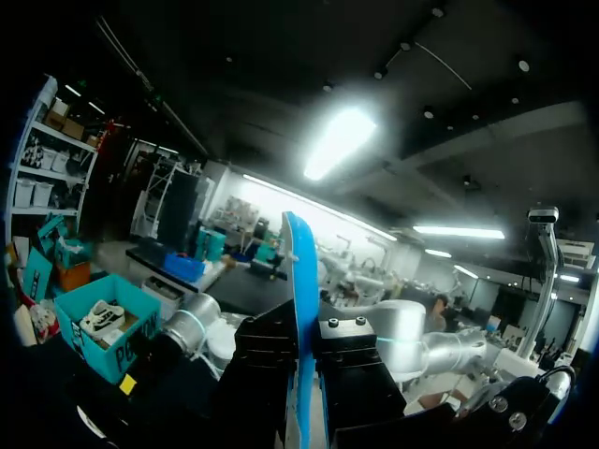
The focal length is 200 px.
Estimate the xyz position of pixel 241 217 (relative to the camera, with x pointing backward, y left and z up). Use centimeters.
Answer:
(-554.9, 184.0, 38.3)

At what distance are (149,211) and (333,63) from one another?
4.501 m

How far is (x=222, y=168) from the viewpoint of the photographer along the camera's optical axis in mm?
5572

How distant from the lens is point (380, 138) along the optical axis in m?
2.611

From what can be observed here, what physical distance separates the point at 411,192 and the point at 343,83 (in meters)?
2.927

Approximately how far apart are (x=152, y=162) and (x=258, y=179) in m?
3.150

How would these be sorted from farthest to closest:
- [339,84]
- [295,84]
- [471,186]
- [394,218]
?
[394,218], [471,186], [295,84], [339,84]

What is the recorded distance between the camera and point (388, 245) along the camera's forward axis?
5.706m

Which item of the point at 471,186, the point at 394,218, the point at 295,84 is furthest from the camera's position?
the point at 394,218

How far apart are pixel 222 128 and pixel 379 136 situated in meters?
3.466

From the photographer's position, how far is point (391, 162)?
289.4 cm

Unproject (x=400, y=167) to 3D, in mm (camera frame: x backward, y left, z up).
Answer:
(-2928, -1589, 1052)

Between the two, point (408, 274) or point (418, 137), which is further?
point (408, 274)

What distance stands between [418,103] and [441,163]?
1370 millimetres

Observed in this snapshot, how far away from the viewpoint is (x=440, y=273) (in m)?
5.381

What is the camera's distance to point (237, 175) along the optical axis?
5652 millimetres

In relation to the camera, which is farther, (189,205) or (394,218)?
(394,218)

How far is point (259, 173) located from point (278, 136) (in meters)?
1.919

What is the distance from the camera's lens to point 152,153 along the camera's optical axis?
350.9 cm

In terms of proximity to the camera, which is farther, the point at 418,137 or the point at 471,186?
the point at 471,186

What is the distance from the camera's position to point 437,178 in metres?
2.960

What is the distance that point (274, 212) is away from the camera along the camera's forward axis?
5664 mm

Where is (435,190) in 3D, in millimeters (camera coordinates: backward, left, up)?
(-3172, -2523, 780)
